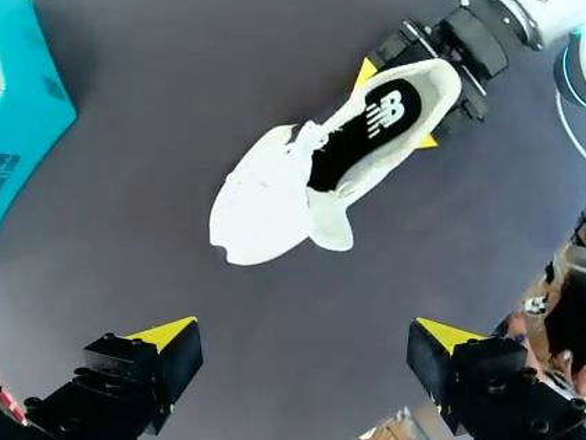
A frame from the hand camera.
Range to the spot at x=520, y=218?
~14.7 inches
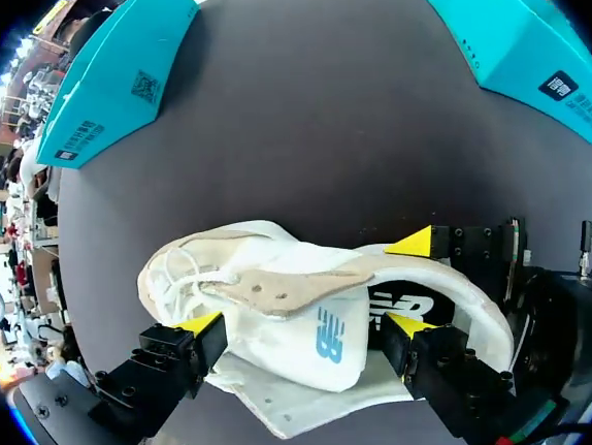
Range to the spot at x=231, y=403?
~8.0 inches
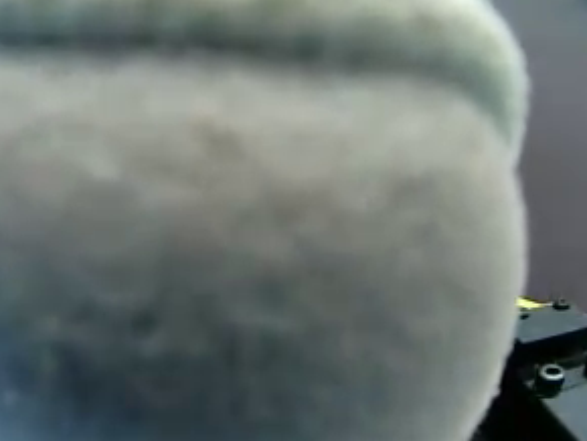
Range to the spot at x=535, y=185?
~6.2 inches
